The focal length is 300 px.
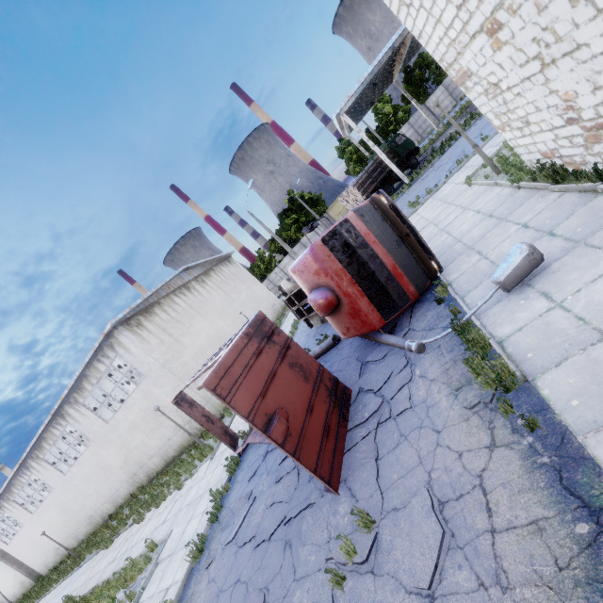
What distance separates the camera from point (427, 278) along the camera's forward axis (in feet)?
26.7

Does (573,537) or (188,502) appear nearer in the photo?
(573,537)

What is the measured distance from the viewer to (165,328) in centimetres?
1889

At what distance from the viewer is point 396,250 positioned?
25.9ft

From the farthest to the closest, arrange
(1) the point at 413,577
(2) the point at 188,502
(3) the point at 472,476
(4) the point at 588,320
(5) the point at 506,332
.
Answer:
1. (2) the point at 188,502
2. (5) the point at 506,332
3. (4) the point at 588,320
4. (3) the point at 472,476
5. (1) the point at 413,577

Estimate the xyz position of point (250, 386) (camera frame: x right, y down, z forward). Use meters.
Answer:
(-0.94, 1.57, 5.55)

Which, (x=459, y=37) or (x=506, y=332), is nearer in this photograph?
(x=506, y=332)

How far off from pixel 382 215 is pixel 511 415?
5.85 m

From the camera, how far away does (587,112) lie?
5102 millimetres

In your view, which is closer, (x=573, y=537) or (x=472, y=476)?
(x=573, y=537)

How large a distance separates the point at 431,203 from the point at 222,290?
58.2 ft

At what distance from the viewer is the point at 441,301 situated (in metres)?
7.24

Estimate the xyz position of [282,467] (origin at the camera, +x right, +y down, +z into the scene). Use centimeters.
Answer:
(-49, 423, 767)

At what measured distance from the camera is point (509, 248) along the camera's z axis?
6688 mm

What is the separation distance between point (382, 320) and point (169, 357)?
557 inches

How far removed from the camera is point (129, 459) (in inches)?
811

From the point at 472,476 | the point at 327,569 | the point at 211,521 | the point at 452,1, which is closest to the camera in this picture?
the point at 472,476

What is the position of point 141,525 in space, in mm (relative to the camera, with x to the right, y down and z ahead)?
(-7842, 10988, 14805)

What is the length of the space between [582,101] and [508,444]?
564cm

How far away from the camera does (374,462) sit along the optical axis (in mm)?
5129

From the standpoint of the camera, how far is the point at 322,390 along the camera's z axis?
686 cm

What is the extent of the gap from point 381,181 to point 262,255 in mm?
25816

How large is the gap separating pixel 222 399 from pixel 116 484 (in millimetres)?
24101
